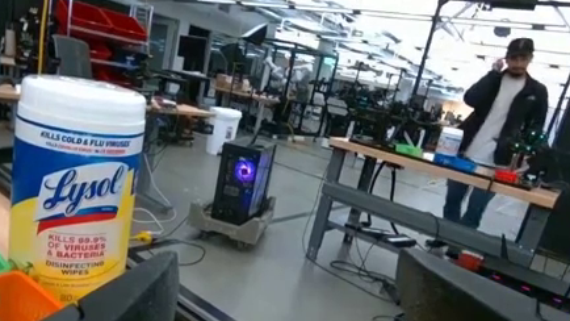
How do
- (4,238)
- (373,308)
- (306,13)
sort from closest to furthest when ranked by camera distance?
(4,238) < (373,308) < (306,13)

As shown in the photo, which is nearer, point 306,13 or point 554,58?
point 554,58

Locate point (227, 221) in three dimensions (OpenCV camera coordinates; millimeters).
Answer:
(-360, 382, 2616)

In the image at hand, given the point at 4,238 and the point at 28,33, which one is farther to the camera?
the point at 28,33

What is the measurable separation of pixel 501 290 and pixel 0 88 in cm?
261.4

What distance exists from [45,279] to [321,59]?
4.836 meters

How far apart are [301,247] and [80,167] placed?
2.508m

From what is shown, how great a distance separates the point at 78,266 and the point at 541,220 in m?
2.224

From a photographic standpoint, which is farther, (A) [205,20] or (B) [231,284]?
(A) [205,20]

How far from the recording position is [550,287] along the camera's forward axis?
1814 mm

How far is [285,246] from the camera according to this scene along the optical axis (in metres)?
2.696

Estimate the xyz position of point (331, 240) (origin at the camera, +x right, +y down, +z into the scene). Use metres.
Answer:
(0.321, 0.564, 3.018)

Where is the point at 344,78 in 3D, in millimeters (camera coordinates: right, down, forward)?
(645, -900, 4894)

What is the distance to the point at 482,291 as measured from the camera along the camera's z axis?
8.0 cm

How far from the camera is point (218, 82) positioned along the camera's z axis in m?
4.853

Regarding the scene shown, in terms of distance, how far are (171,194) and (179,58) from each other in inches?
90.10

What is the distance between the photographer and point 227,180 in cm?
259.3

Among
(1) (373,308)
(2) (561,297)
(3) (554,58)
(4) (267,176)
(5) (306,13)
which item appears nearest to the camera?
(2) (561,297)

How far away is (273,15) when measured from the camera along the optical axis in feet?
16.571

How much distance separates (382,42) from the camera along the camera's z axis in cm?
483.4

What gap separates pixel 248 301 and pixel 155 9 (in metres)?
3.919

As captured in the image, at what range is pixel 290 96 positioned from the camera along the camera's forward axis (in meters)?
4.979

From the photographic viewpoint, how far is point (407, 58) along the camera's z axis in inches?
189.13
